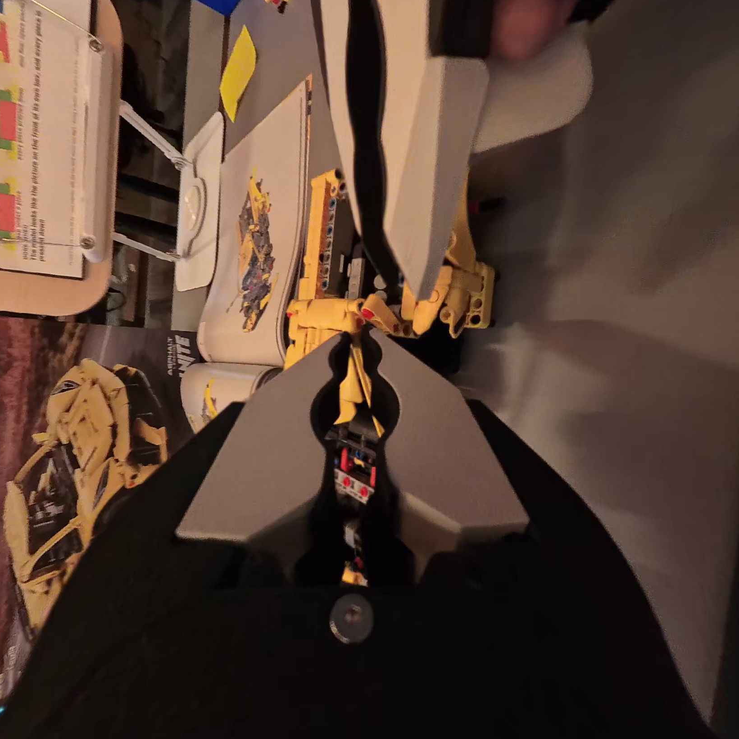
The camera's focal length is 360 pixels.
(1) What's the camera depth reading for pixel 122,374 in cm? Digits only.
Solution: 42.6
(2) Answer this for the image: pixel 564,434 closer to the camera than pixel 494,473?
Solution: no
(3) Distance of pixel 176,22 from the lens in cm? Digits only.
Solution: 290.2
(4) Looking at this photo, what's the depth of pixel 562,48 in cm? Digits only.
Solution: 9.5
(5) Which is more close to camera, pixel 636,81 or pixel 518,556?
Solution: pixel 518,556
(6) How far is pixel 176,22 away from pixel 636,81 in cm? Digits only.
Solution: 422.5
